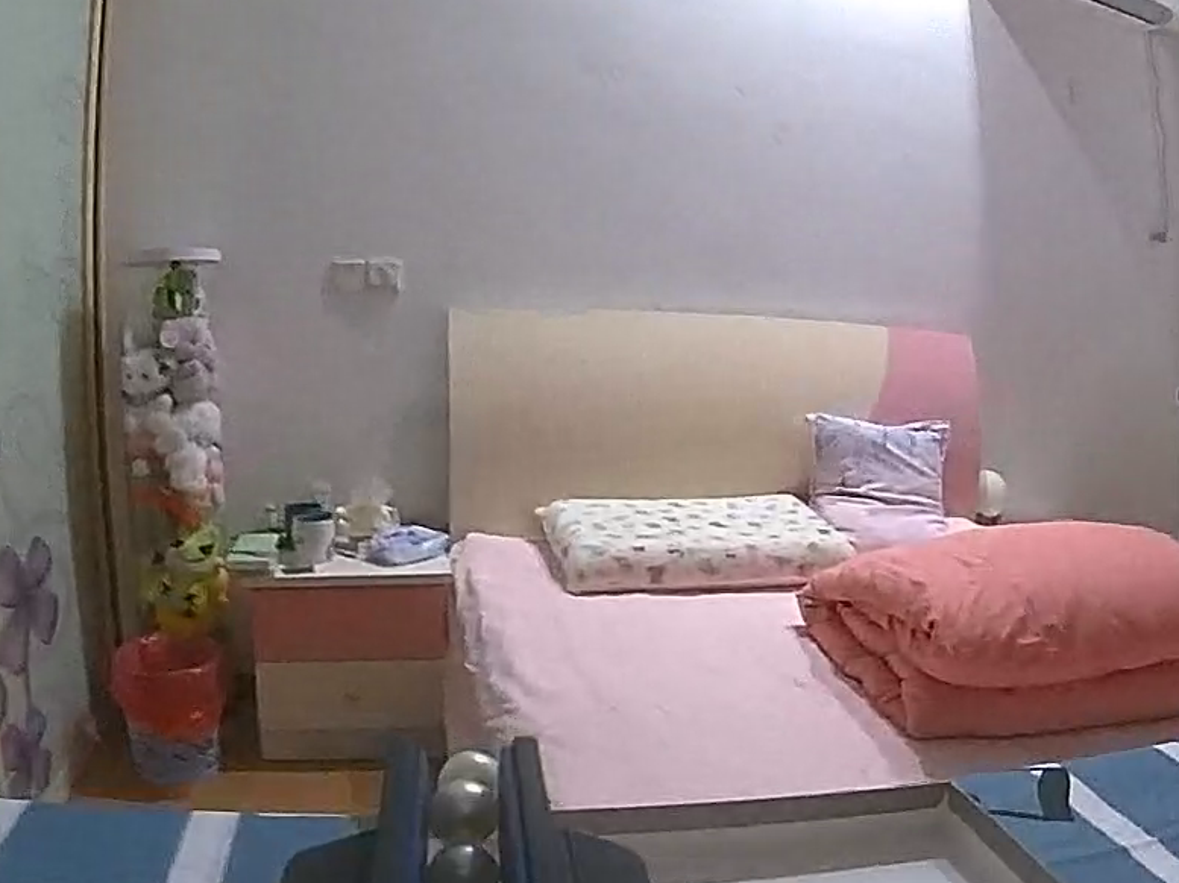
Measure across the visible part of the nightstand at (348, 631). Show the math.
True span ≈ 46.2 cm
Endpoints: (346, 558), (352, 757)
Span in the image = √((352 - 346)² + (757 - 558)²) = 199 px
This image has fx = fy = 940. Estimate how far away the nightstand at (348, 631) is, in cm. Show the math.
Depth = focal length × true span / span in the image = 940 × 46.2 / 199 = 218.2 cm
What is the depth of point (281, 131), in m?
2.130
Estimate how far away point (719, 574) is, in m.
1.902
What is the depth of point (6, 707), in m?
1.621
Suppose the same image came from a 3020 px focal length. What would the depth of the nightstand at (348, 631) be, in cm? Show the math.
Depth = focal length × true span / span in the image = 3020 × 46.2 / 199 = 701.1 cm
